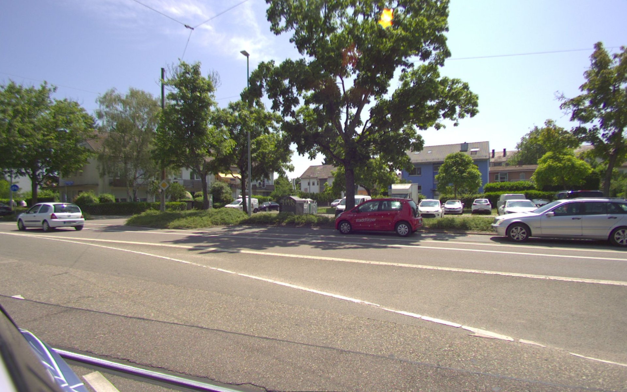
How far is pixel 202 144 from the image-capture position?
73.5 ft

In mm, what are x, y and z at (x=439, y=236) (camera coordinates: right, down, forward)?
(5297, 1638, 13153)

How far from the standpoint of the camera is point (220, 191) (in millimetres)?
46643

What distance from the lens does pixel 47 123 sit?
94.8ft

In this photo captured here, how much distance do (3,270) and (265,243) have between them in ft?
22.1

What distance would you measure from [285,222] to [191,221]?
5.54 metres

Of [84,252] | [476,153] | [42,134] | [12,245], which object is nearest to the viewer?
[84,252]

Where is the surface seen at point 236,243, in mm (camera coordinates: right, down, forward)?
(-2526, 1658, 11409)

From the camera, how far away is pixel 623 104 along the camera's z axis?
10691 mm

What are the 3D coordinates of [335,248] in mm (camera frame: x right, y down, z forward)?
(846, 1611, 10077)

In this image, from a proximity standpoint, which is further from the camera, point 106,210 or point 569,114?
point 106,210

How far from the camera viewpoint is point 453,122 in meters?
16.9

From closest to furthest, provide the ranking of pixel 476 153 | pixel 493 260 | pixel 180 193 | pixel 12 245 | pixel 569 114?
pixel 493 260 → pixel 12 245 → pixel 569 114 → pixel 180 193 → pixel 476 153

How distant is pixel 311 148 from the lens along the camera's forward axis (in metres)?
16.1

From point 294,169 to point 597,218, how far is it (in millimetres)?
23181

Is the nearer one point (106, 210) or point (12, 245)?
point (12, 245)

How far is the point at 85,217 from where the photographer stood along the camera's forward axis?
15794mm

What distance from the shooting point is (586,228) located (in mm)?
10020

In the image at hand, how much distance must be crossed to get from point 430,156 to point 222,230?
42.7 metres

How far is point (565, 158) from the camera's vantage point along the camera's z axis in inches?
1226

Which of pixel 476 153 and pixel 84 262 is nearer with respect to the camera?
pixel 84 262

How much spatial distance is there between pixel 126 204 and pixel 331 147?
32.4 m

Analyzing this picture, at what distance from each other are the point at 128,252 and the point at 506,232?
39.6ft
